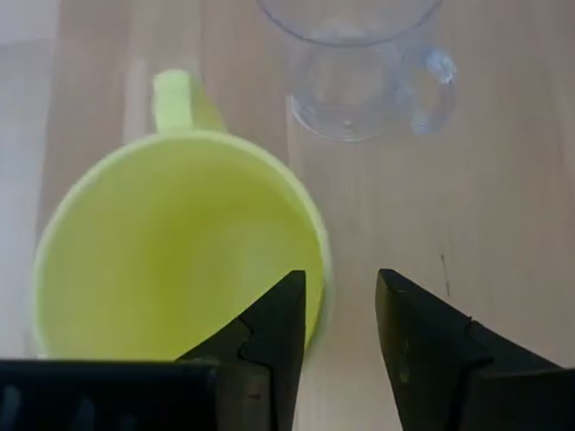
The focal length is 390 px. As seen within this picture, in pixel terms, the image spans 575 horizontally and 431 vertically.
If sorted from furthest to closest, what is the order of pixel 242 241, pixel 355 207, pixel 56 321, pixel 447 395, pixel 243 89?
pixel 243 89 → pixel 355 207 → pixel 242 241 → pixel 56 321 → pixel 447 395

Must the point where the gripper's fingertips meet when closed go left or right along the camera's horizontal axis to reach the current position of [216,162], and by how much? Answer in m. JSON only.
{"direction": "left", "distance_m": 0.039}

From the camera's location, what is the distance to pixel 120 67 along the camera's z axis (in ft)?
0.763

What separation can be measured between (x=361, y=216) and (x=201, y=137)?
0.100m

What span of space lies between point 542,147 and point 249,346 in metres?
0.190

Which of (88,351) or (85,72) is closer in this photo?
(88,351)

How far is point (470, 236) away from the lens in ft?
0.597

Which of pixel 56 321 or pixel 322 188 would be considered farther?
pixel 322 188

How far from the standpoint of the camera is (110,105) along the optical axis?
8.95 inches

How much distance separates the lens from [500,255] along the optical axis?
0.178 metres

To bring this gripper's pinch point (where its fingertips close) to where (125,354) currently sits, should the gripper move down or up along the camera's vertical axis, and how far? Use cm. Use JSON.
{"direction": "down", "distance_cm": 2.5}

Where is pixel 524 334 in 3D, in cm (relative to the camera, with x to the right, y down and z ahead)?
(10.7, 5.4, 16.8)

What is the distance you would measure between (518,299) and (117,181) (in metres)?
0.173

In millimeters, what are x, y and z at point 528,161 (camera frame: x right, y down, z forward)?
(120, -27, 186)

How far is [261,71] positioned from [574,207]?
0.175m

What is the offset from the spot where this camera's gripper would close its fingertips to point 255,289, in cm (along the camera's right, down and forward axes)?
(-2.9, 1.2, 6.1)

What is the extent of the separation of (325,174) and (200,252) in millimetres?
75

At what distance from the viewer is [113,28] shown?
0.788 feet

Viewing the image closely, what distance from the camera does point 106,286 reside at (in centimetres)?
12.7

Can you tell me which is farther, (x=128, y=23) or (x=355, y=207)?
(x=128, y=23)

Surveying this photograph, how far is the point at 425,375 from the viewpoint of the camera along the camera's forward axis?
7.0 cm

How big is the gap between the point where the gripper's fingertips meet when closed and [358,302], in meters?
0.079

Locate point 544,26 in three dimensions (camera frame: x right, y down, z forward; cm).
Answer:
(13.9, -10.2, 20.1)

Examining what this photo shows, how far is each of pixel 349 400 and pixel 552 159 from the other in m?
0.153

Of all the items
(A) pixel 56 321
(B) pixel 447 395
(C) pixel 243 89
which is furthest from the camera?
(C) pixel 243 89

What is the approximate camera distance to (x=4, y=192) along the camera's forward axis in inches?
8.78

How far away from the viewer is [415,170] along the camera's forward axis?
0.193 m
